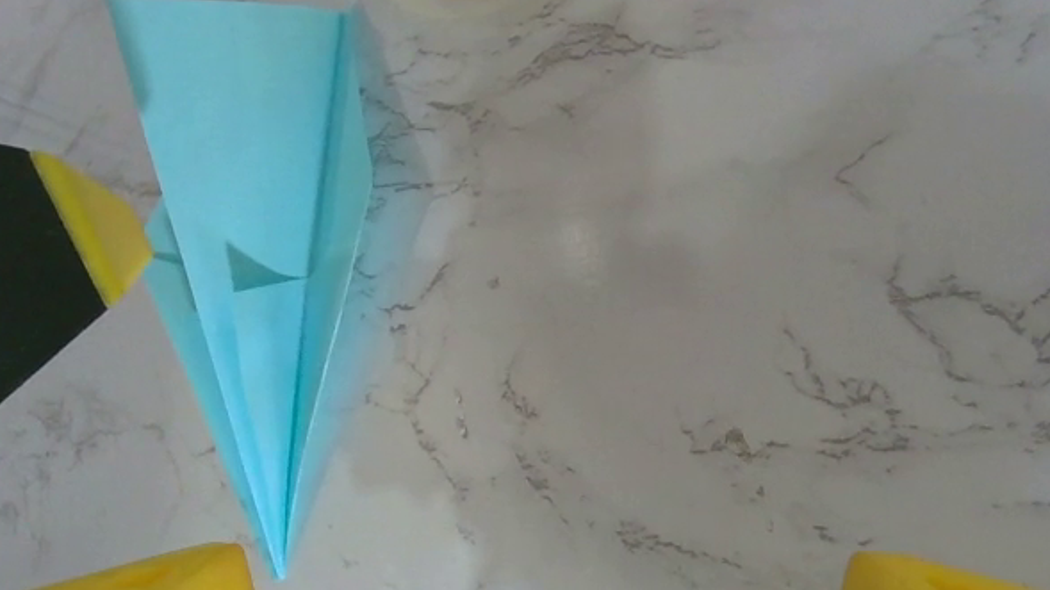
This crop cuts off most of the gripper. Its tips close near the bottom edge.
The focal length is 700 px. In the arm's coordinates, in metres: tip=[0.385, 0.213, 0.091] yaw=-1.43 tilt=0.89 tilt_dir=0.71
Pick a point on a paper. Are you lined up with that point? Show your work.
Paper: at (245, 86)
Where the gripper would land, going straight down: (740, 560)
Gap right in the image ≈ -0.147 m
Gap up in the image ≈ 0.149 m
Image right, in the arm's axes = (cos(yaw), sin(yaw)) = (cos(-1.43), sin(-1.43)) = (0.140, -0.990)
Image up, in the arm's axes = (-sin(yaw), cos(yaw)) = (0.990, 0.140)
Move = gap right · image right + gap up · image up = -0.147 · (0.140, -0.990) + 0.149 · (0.990, 0.140) = (0.127, 0.166) m
Target = tip + move = (0.385, 0.213) + (0.127, 0.166) = (0.512, 0.379) m
Length of the move = √(0.127² + 0.166²) = 0.209 m
Lined up (within 0.02 m)? 0.209 ≥ 0.02, so no
